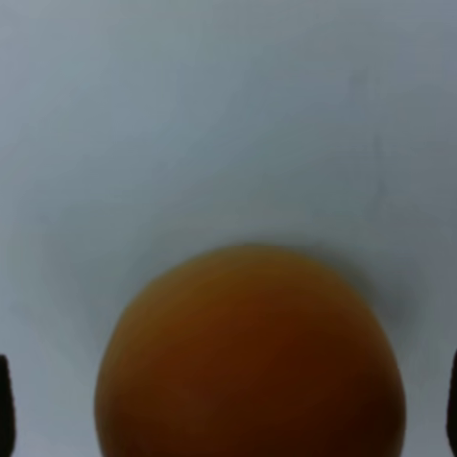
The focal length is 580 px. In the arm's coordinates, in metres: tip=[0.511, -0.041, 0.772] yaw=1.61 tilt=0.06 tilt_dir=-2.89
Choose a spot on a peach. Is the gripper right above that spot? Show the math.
Peach: at (250, 355)
Spot straight below the gripper: (226, 371)
Gap right in the image ≈ 0.005 m
Gap up in the image ≈ 0.002 m
Image right, in the arm's axes = (cos(yaw), sin(yaw)) = (cos(1.61), sin(1.61)) = (-0.039, 0.999)
Image up, in the arm's axes = (-sin(yaw), cos(yaw)) = (-0.999, -0.039)
Move = gap right × image right + gap up × image up = 0.005 × (-0.039, 0.999) + 0.002 × (-0.999, -0.039) = (-0.002, 0.005) m
New position = tip + move = (0.511, -0.041) + (-0.002, 0.005) = (0.509, -0.036) m
Distance to move = √((-0.002)² + 0.005²) = 0.005 m
Lined up (within 0.02 m)? 0.005 < 0.02, so yes
